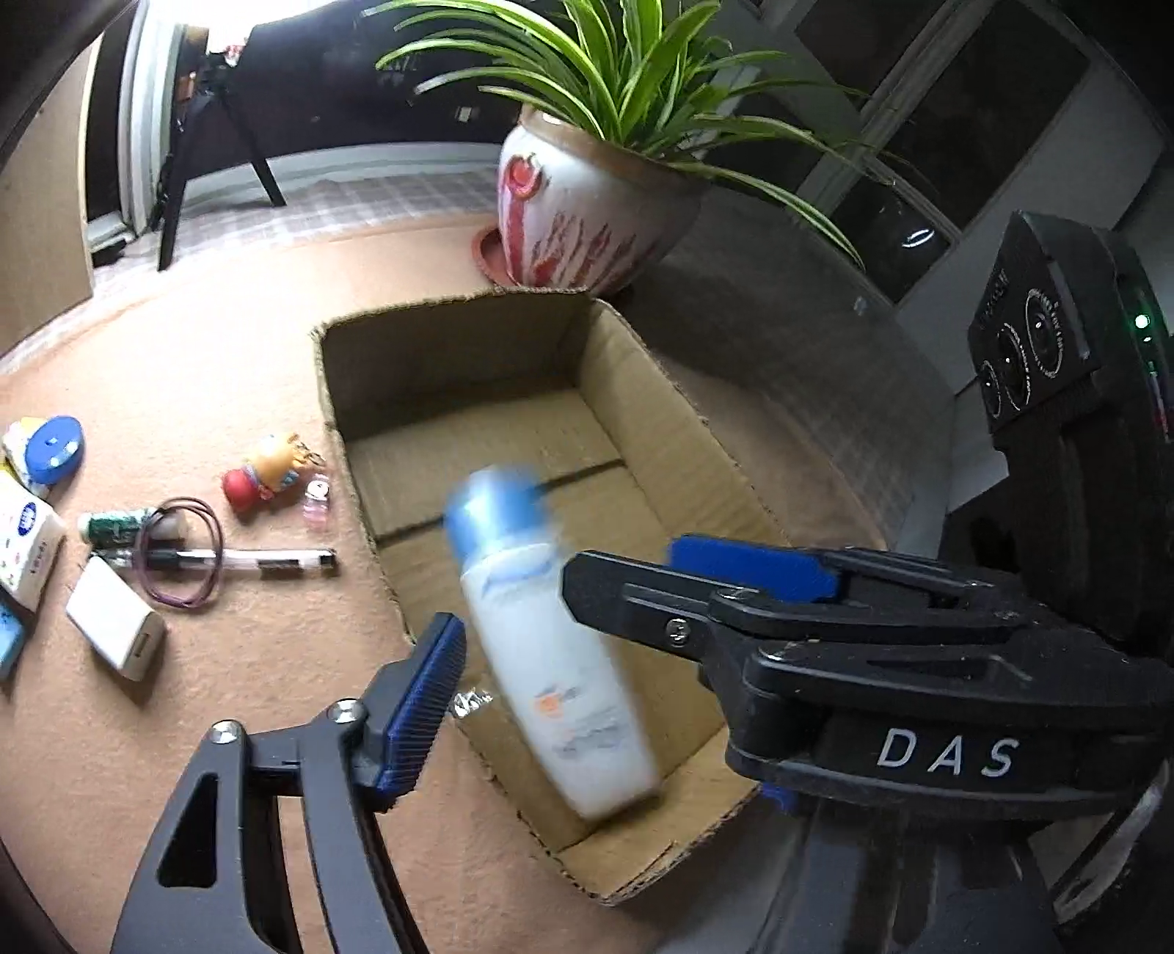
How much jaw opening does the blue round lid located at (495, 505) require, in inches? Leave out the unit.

1.7

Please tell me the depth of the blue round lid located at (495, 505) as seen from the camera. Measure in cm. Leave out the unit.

18.4

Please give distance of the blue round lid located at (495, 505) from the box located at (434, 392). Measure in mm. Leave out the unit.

102

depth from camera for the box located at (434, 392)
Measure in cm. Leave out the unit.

24.4

